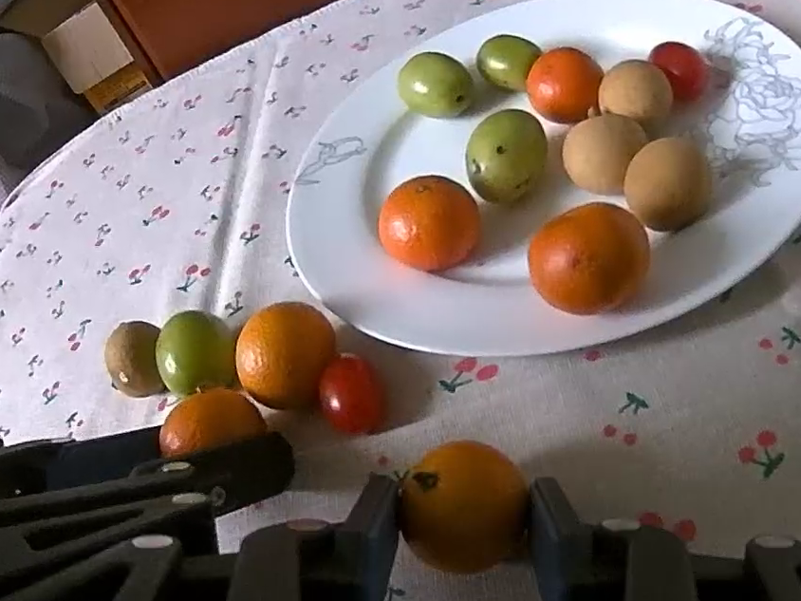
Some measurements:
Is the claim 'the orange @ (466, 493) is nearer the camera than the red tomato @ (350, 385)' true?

yes

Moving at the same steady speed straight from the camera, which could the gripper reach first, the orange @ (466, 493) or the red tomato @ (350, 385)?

the orange

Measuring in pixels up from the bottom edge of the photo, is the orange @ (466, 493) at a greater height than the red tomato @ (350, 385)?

no

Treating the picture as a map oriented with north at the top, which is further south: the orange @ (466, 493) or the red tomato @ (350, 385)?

the orange

